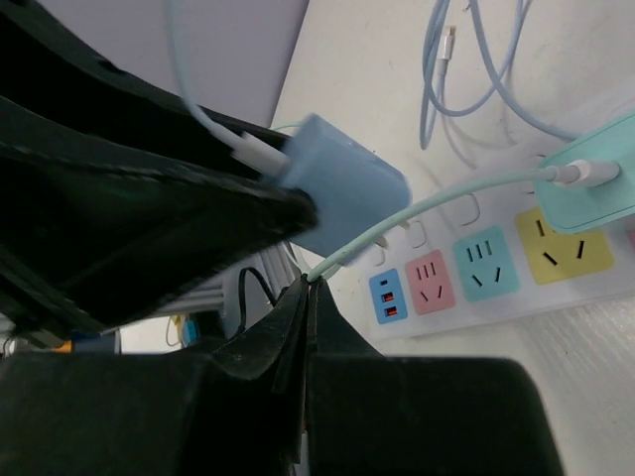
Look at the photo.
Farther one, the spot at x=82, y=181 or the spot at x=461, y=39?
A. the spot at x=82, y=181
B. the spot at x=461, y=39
B
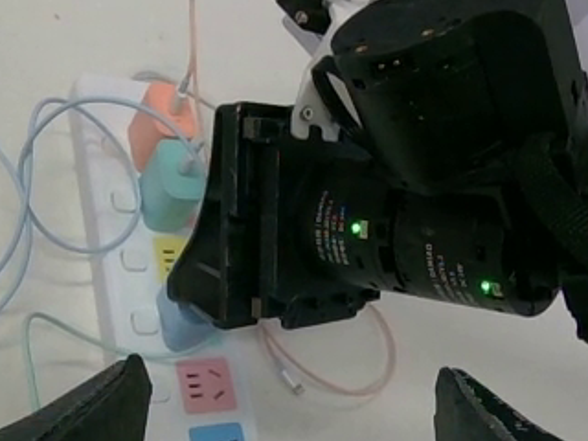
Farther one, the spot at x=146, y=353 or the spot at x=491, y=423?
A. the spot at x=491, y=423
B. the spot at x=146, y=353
B
